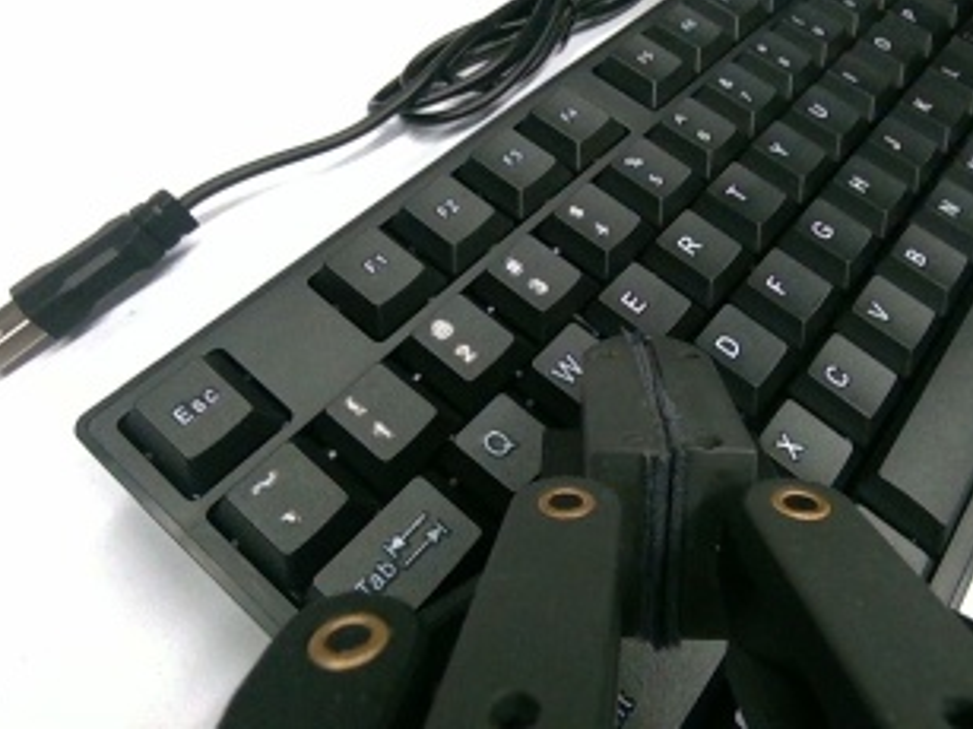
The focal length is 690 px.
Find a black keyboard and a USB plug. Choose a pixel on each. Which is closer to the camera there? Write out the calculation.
Black keyboard: pixel (816, 182), depth ≈ 15.6 cm
USB plug: pixel (74, 286), depth ≈ 13.0 cm
Compare the depths: 13.0 < 15.6
Answer: USB plug
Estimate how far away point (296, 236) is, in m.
0.153
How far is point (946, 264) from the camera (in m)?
0.145
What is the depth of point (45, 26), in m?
0.179
